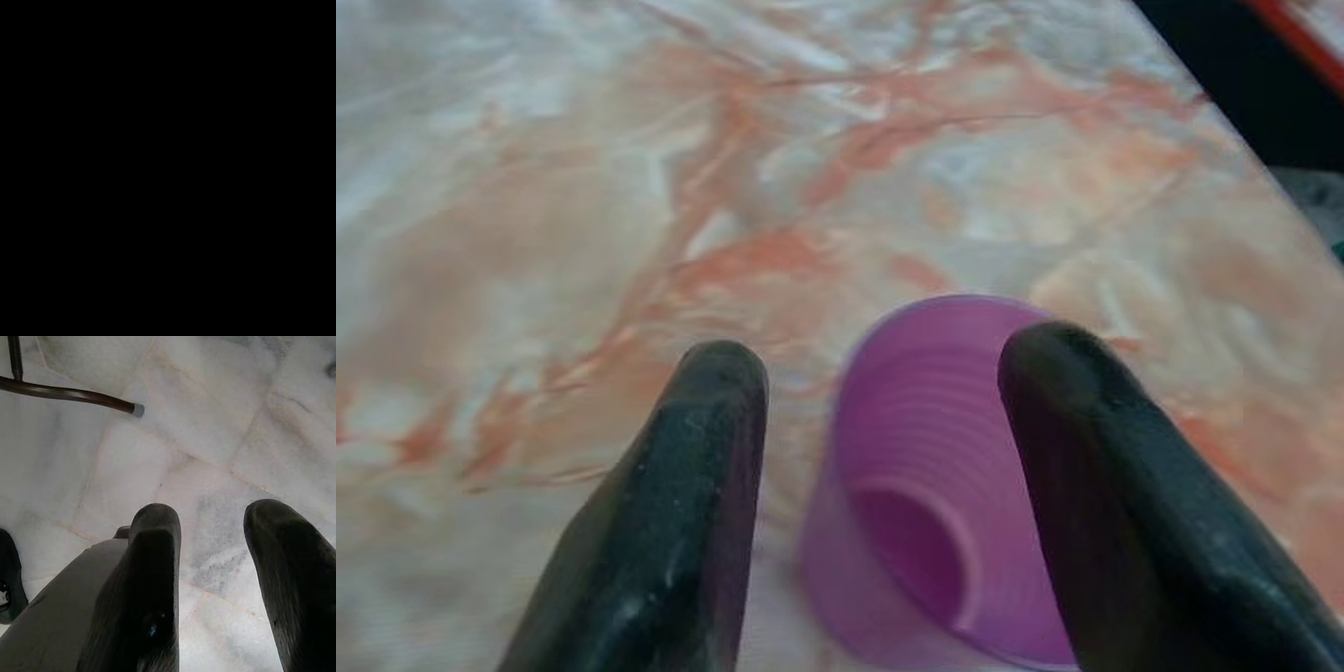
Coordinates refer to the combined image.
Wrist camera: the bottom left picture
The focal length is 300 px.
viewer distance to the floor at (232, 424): 25.2 inches
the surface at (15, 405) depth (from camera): 24.7 inches
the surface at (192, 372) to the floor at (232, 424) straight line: 5.5 inches
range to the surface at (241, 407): 25.3 inches
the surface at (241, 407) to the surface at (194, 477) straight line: 7.1 inches
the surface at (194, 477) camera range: 25.0 inches
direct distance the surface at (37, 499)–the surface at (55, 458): 3.6 inches
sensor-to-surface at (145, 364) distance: 25.0 inches
